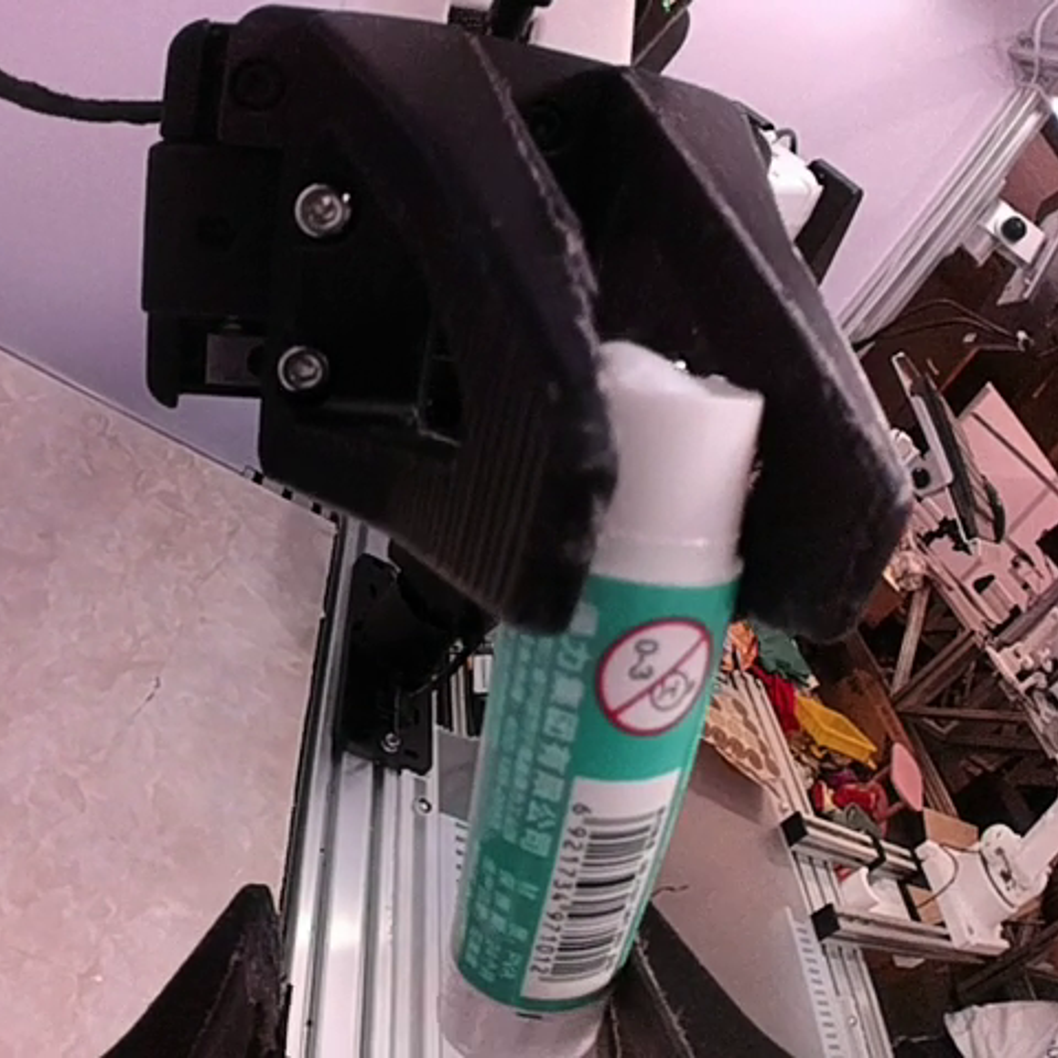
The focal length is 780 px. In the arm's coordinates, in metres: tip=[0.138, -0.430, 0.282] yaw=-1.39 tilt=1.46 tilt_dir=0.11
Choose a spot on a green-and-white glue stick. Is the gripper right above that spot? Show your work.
Green-and-white glue stick: pixel (611, 728)
Where the gripper would land: below the picture
Error right in the picture ~ -0.017 m
Error up in the picture ~ -0.014 m (as if seen from straight overhead; perspective puts the point's pixel above the landing spot)
Picture right, in the arm's axes = (cos(yaw), sin(yaw)) = (cos(-1.39), sin(-1.39)) = (0.180, -0.984)
Picture up, in the arm's axes = (-sin(yaw), cos(yaw)) = (0.984, 0.180)
Move = error right * picture right + error up * picture up = -0.017 * (0.180, -0.984) + (-0.014) * (0.984, 0.180) = (-0.017, 0.014) m
New position = tip + move = (0.138, -0.430) + (-0.017, 0.014) = (0.121, -0.416) m
Length of the move = sqrt((-0.017)**2 + 0.014**2) = 0.022 m
Lined up (within 0.02 m)? 0.022 >= 0.02, so no
